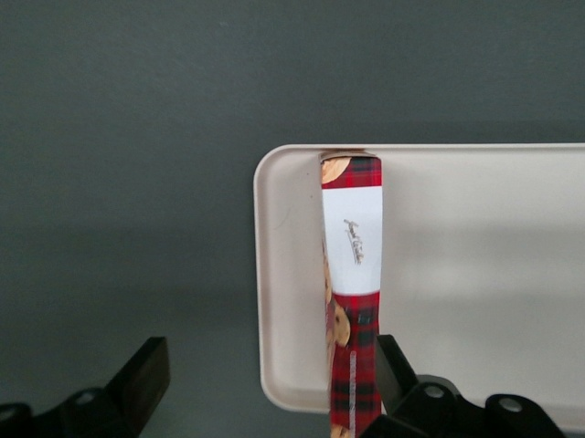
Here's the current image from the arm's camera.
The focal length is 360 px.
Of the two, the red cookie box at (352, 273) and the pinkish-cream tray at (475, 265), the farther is the pinkish-cream tray.
